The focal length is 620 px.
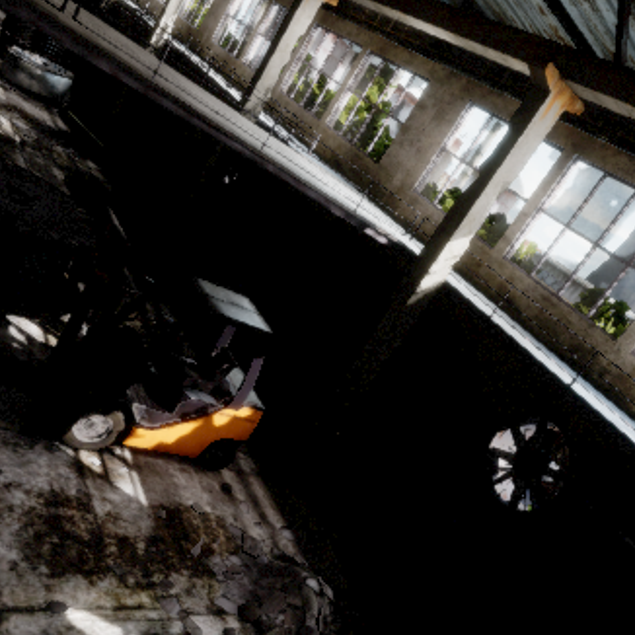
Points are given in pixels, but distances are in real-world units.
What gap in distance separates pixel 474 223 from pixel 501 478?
513 cm

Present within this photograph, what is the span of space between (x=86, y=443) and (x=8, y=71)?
20036 millimetres

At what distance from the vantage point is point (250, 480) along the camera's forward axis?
9.84 metres

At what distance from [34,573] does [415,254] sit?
878cm

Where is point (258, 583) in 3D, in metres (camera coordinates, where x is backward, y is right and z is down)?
(-7.64, -0.75, 3.38)

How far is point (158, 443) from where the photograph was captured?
885 cm

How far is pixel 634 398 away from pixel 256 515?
22.9ft

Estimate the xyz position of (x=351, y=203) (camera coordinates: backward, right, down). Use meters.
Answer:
(-13.49, 0.79, -2.22)

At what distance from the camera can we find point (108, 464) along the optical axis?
840 cm

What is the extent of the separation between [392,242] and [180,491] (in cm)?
680

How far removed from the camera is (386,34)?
811 inches

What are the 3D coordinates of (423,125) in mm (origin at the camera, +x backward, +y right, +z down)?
(-17933, 3018, -5068)

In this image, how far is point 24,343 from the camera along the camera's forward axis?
1003 cm

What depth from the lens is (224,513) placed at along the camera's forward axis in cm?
871

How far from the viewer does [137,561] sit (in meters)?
7.05

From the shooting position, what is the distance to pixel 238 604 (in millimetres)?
7161

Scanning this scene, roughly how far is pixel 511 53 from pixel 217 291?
6.92 meters

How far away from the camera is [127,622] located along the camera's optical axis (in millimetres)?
6222
